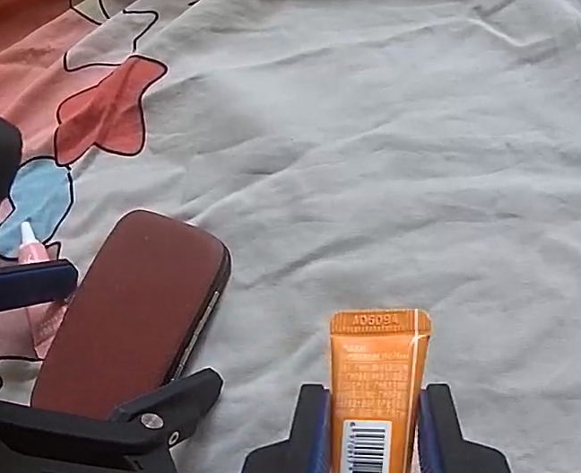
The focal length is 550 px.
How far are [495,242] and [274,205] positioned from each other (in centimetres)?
9.3

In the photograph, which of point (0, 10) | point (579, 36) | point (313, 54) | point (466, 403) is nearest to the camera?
point (466, 403)

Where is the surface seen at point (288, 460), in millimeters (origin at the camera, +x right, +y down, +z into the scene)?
(-1, 39, 91)

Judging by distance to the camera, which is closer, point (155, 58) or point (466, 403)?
point (466, 403)

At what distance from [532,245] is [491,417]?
0.068 meters

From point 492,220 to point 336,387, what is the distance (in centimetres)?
11.6

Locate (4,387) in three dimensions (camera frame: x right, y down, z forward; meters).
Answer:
(-0.141, 0.070, 0.235)

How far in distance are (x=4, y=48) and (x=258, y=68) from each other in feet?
0.749

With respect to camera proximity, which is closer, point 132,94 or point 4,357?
point 4,357

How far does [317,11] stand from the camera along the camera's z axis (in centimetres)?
28.4

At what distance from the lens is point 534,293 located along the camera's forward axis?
189 millimetres

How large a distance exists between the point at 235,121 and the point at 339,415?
0.572 ft

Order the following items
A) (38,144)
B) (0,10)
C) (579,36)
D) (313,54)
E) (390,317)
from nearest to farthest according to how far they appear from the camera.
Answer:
(390,317) → (579,36) → (313,54) → (38,144) → (0,10)

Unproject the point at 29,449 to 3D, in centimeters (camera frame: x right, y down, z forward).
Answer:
(-7.6, 5.8, 13.6)

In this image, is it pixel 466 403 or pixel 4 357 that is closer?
pixel 466 403

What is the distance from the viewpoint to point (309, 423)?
10.3 centimetres

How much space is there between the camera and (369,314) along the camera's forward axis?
0.129 meters

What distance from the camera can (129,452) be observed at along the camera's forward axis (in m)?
0.146

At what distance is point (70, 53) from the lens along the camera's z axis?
315 mm

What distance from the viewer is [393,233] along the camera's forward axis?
214mm

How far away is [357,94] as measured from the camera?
25.0cm

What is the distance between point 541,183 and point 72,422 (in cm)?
19.2

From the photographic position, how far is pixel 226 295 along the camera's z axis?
8.80 inches
